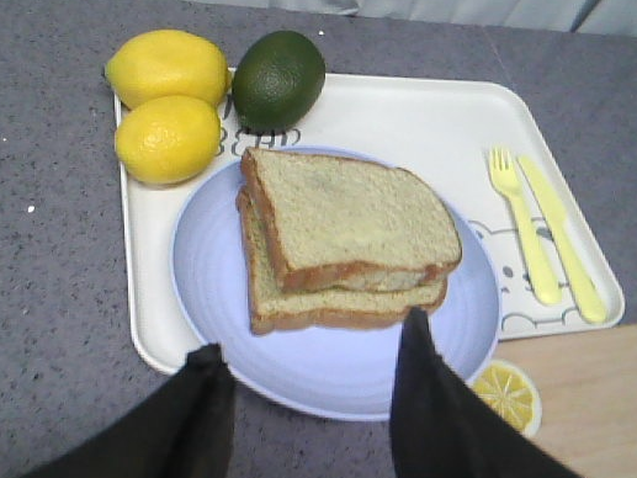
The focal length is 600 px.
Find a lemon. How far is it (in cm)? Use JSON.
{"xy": [168, 138], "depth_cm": 40.5}
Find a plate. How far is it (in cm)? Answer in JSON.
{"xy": [318, 371], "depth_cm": 37.2}
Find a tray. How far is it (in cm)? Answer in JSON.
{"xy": [436, 128], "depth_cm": 54.9}
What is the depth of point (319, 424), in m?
0.38
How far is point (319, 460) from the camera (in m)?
0.37
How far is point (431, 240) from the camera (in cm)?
39.8
